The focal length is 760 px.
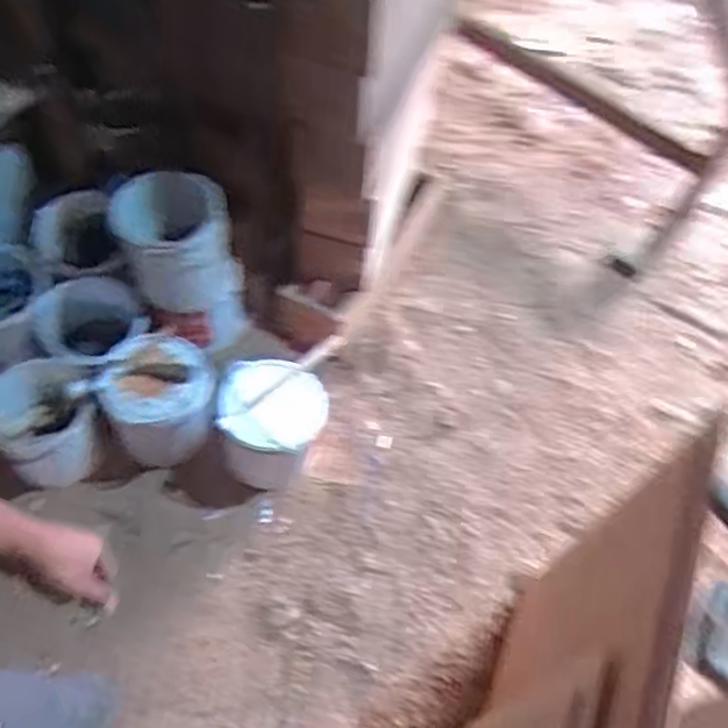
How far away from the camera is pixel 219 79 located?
1312 millimetres

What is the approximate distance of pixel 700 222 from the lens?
179.0cm

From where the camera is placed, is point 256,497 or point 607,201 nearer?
point 256,497

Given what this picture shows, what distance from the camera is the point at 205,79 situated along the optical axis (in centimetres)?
133.7

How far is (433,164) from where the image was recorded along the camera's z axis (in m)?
1.792

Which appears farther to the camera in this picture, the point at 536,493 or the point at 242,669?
the point at 536,493

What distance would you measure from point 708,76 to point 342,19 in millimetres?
1433

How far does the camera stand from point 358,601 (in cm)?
136.0

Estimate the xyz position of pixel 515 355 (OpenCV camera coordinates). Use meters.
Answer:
(0.321, -0.018, 1.613)

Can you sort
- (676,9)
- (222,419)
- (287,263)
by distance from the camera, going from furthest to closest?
(676,9) → (287,263) → (222,419)

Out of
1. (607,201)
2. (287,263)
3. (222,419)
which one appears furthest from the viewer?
(607,201)

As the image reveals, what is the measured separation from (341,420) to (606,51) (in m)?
1.301

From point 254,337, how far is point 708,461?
1.070 meters

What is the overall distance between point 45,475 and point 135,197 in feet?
1.731

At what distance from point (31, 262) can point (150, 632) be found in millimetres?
688

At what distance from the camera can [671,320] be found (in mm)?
1657

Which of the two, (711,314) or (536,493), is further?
(711,314)

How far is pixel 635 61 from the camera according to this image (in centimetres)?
206.3

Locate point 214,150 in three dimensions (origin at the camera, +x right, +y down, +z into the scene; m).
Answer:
(-0.283, -0.404, 1.443)

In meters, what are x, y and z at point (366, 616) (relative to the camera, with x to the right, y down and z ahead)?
(0.005, 0.447, 1.347)

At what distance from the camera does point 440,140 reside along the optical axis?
1845 mm

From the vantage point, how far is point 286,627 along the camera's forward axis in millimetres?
1333

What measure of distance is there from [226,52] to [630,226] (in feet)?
3.335
